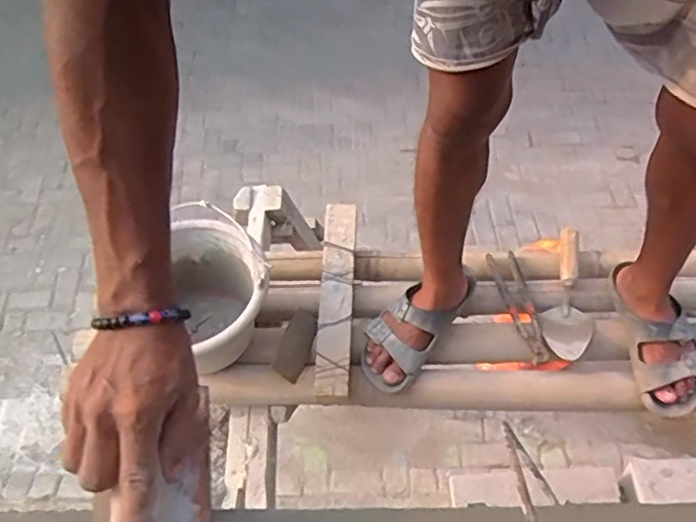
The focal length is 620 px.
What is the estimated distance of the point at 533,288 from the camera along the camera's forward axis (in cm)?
107.0

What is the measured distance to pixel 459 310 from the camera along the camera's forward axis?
41.35 inches

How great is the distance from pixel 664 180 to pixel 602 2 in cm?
30.1

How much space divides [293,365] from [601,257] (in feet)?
1.870

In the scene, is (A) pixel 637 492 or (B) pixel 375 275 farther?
(A) pixel 637 492

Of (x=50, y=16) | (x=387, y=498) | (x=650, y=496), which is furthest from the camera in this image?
(x=387, y=498)

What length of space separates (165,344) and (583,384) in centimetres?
77.5

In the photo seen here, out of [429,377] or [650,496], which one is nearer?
[429,377]

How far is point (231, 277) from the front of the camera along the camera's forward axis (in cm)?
106.3

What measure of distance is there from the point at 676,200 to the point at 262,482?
731mm

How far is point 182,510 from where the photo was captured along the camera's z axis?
0.433 m

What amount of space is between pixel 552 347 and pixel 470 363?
0.133 m

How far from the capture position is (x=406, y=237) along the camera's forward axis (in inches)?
110.44

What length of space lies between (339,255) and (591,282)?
17.17 inches

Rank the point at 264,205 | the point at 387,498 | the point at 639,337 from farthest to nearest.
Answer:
the point at 387,498
the point at 264,205
the point at 639,337

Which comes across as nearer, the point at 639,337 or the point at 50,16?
the point at 50,16

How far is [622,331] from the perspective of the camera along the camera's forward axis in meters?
0.982

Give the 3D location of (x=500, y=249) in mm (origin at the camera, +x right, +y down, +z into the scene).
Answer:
(709, -55, 2876)

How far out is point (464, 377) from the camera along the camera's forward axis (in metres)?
1.020

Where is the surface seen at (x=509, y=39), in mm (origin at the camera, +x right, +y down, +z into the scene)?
(165, -227, 634)

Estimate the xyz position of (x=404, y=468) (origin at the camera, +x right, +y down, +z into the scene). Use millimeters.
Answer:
(214, 779, 2326)

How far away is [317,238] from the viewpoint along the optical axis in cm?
145.6

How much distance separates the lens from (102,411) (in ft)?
1.273
